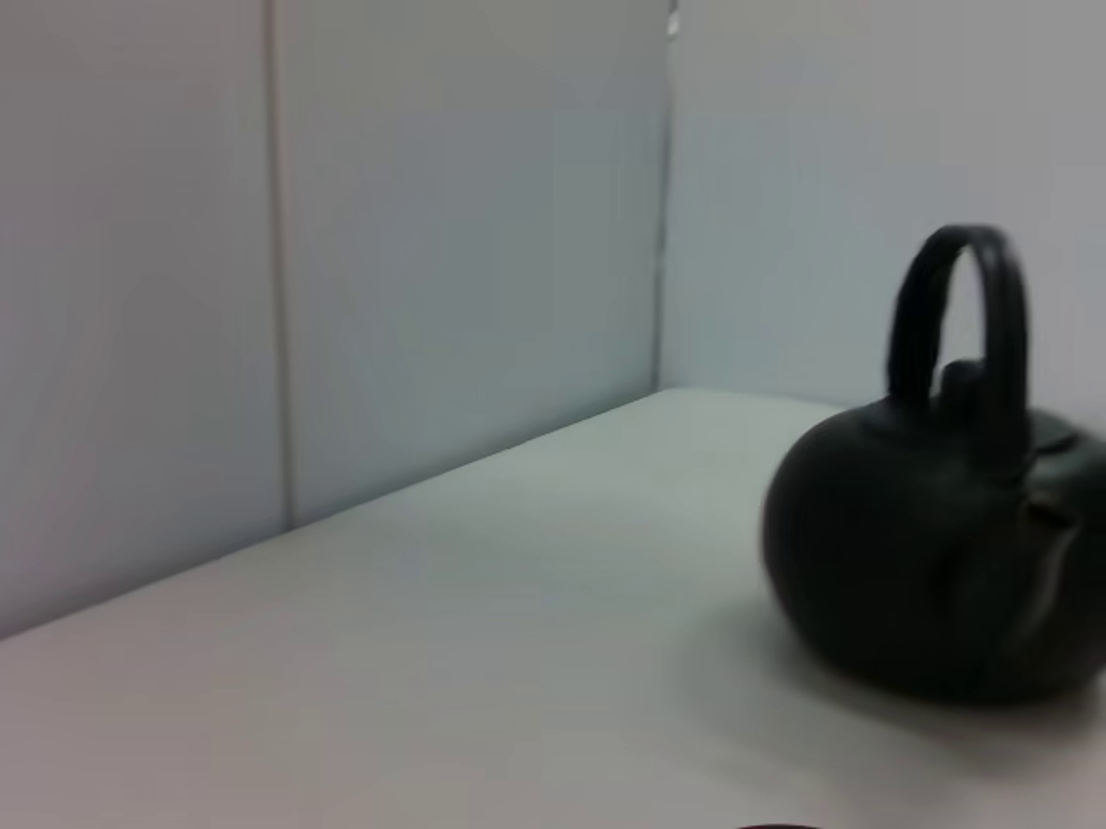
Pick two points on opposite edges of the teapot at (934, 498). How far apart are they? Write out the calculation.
True size ~ 16.3 cm
Edges: (934, 234), (934, 700)
Size in pixels = 700 - 234 = 466 px
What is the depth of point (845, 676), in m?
0.378
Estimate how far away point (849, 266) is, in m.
0.768
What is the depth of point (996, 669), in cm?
33.0
